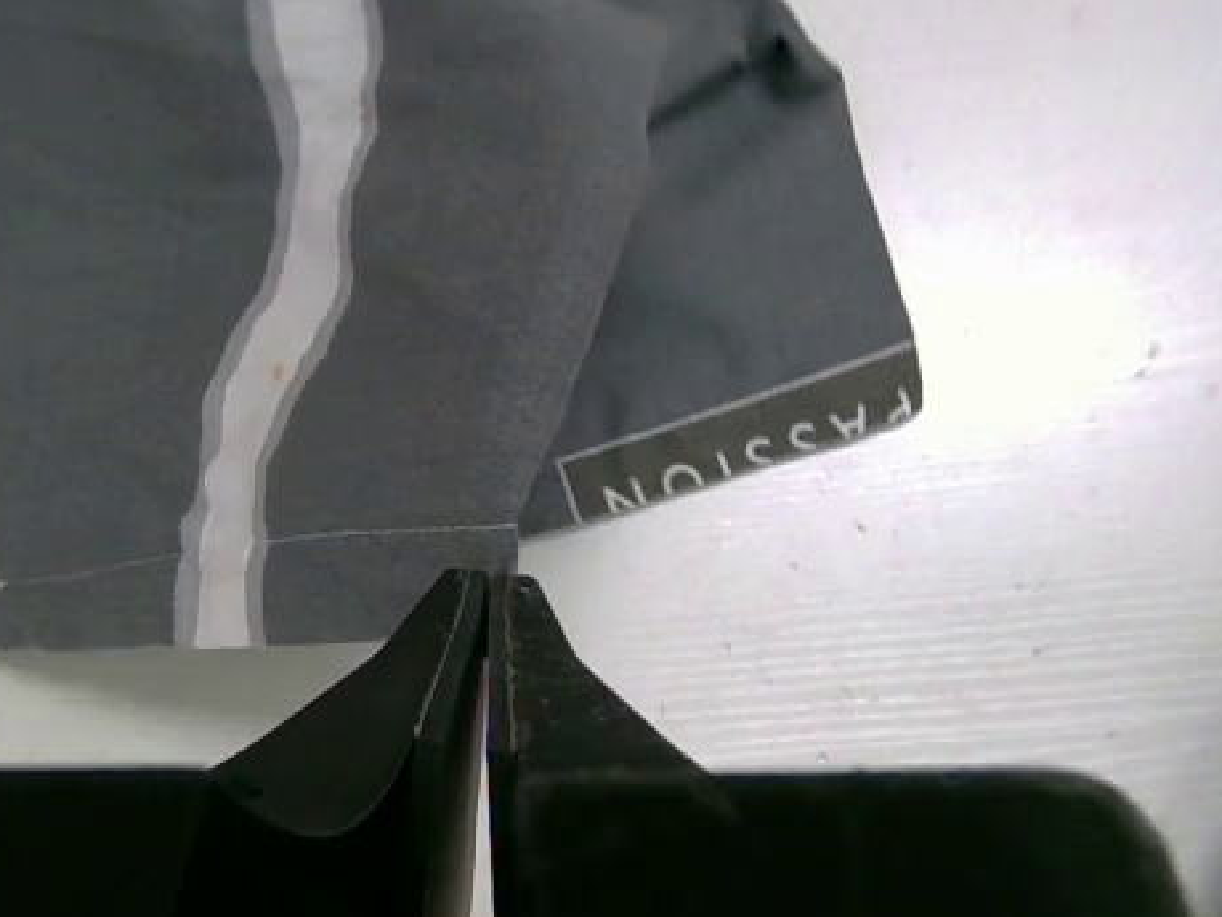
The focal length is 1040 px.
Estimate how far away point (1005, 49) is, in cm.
28.8
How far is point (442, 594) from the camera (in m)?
0.133
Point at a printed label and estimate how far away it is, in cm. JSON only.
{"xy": [840, 405], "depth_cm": 27.7}
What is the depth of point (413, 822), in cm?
7.2
